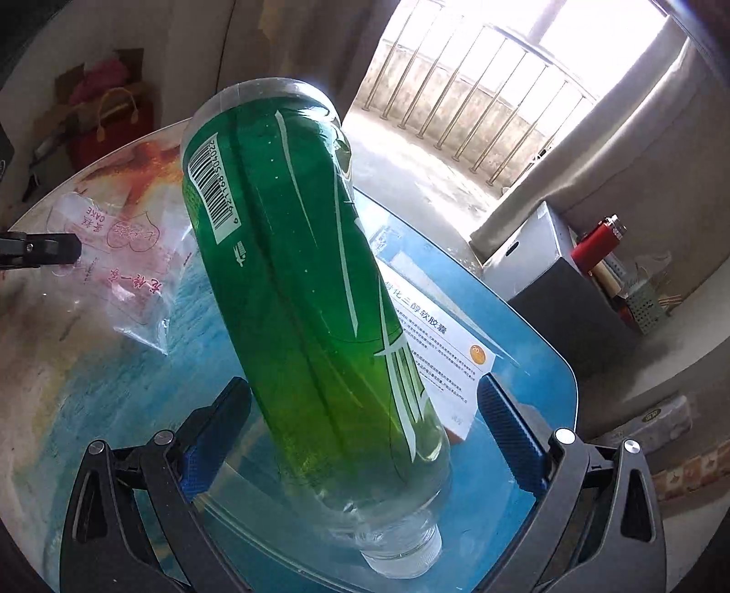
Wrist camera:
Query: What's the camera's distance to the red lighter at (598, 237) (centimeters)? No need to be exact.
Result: 54 cm.
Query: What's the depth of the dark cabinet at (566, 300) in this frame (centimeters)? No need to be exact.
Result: 66 cm.
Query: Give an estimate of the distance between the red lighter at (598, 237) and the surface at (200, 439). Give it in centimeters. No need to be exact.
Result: 85 cm.
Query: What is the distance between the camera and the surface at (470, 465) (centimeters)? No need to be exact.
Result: 17 cm.
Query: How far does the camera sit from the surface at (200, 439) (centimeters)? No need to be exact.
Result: 7 cm.
